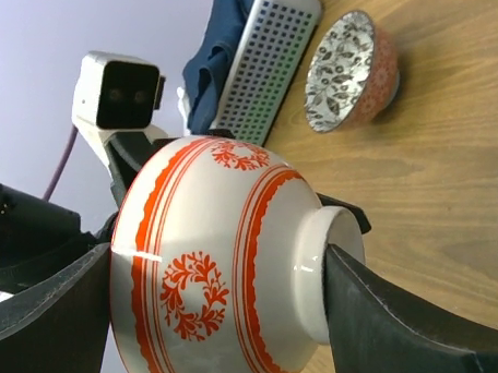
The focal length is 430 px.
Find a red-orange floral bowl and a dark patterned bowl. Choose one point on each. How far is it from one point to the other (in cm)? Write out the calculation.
Red-orange floral bowl: at (223, 230), depth ≈ 13.1 cm
Dark patterned bowl: at (354, 70), depth ≈ 45.1 cm
Offset in the image plane ≈ 19.3 cm
Depth offset = 45.1 - 13.1 = 32.0 cm
Distance = √(offset in the image plane² + depth offset²) = √(19.3² + 32.0²) = 37.4 cm
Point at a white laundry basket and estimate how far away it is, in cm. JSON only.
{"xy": [285, 12], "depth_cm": 55.2}
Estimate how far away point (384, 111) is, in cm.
42.0
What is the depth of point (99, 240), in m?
0.284
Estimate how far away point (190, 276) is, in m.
0.128
